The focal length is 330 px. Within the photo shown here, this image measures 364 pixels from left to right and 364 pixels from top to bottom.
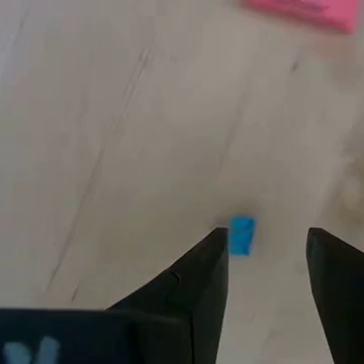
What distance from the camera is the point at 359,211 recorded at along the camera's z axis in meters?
0.139

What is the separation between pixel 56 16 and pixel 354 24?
0.126m

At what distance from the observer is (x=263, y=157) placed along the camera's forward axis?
140 mm

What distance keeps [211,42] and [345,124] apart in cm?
6.8

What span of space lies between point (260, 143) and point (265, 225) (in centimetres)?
3.6

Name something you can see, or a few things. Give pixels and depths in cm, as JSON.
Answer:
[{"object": "tiny blue clip", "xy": [243, 235], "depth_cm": 14.2}]

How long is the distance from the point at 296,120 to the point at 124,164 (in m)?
0.077

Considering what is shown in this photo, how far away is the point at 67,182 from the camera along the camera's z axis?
14.5 cm

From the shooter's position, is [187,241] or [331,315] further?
[187,241]

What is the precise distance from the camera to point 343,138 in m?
0.138

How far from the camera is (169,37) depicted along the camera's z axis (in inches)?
5.49

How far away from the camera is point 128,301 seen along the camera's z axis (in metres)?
0.062

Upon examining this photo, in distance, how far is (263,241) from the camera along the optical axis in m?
0.142

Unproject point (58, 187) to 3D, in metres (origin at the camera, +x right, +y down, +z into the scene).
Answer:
(-0.051, 0.002, 0.145)

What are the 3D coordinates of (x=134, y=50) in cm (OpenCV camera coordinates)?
(-1.9, -5.5, 14.1)

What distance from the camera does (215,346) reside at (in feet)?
0.274

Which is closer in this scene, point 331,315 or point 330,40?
point 331,315

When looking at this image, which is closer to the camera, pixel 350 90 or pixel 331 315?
pixel 331 315
